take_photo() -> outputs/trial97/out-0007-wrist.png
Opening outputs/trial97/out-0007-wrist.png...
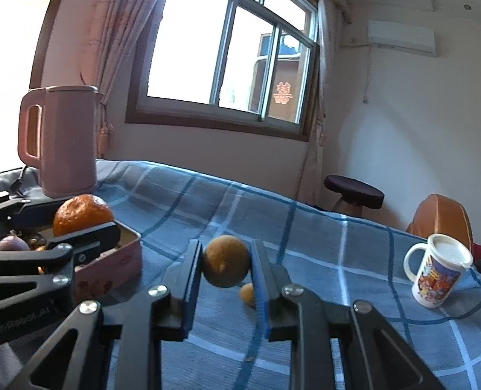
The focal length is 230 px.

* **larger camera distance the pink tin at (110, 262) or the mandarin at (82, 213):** The pink tin.
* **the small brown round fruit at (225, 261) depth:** 10.7 cm.
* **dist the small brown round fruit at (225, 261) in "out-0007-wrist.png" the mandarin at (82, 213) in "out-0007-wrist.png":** 9.8 cm.
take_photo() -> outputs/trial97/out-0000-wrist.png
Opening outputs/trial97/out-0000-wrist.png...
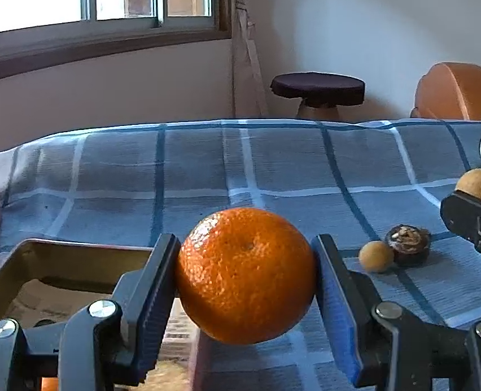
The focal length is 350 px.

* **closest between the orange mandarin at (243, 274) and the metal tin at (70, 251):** The orange mandarin.
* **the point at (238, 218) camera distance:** 11.2 cm.
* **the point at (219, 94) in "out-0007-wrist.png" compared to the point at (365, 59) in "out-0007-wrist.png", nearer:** The point at (219, 94) in "out-0007-wrist.png".
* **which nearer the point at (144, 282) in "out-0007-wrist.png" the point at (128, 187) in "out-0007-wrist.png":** The point at (144, 282) in "out-0007-wrist.png".
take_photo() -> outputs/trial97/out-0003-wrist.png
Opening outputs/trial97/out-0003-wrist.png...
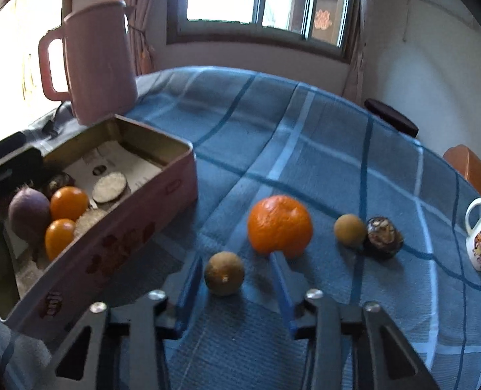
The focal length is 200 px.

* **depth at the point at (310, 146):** 24.6 cm.
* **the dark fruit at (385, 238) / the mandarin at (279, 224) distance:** 9.9 cm.
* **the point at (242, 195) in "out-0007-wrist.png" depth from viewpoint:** 43.7 cm.
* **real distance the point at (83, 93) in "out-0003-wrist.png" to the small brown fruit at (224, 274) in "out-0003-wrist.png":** 37.2 cm.
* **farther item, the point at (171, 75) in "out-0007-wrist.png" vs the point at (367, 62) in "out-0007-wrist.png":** The point at (367, 62) in "out-0007-wrist.png".
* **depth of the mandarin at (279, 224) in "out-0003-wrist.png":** 12.7 cm.
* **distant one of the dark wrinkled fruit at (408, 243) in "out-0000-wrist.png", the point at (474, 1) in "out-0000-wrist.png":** The point at (474, 1) in "out-0000-wrist.png".
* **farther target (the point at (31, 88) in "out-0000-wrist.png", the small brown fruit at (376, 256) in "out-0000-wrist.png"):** The point at (31, 88) in "out-0000-wrist.png".
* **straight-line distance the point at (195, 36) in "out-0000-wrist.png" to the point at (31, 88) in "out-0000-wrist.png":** 117.7 cm.
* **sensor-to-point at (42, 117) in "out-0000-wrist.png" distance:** 110.4 cm.
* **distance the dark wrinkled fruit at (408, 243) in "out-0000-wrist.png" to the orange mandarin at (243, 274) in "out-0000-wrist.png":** 22.2 cm.
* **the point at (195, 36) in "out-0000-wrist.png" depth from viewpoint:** 193.0 cm.
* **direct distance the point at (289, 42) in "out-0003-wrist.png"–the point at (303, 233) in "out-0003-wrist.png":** 160.3 cm.
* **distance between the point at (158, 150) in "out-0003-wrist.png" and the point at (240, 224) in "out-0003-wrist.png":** 11.0 cm.
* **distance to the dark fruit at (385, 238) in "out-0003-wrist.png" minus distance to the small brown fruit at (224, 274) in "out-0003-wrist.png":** 2.7 cm.
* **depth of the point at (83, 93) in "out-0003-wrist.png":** 24.1 cm.
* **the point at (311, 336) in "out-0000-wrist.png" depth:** 21.6 cm.
